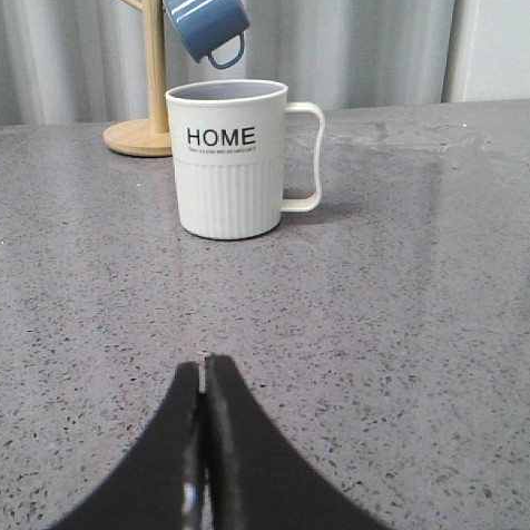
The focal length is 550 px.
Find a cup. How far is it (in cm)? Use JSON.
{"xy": [227, 163], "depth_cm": 36.1}
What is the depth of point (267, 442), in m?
0.080
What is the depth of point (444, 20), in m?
0.722
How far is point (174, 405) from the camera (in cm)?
9.2
